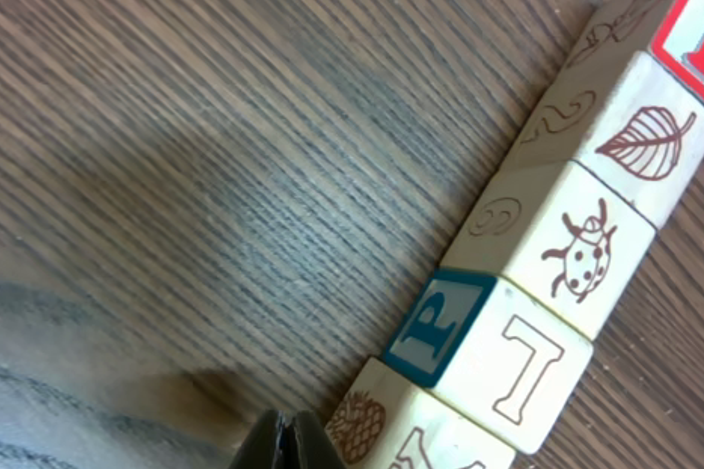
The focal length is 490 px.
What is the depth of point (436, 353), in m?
0.108
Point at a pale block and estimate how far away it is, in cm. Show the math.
Location: (552, 234)
Endpoints: (523, 291), (591, 175)
Span in the image = sqrt((591 - 523)^2 + (291 - 175)^2) = 134 px
True span ≈ 3.0 cm
Distance = focal length * true span / span in the image = 490 * 3.0 / 134 = 11.0 cm
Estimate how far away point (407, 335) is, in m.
0.123
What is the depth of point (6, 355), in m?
0.113
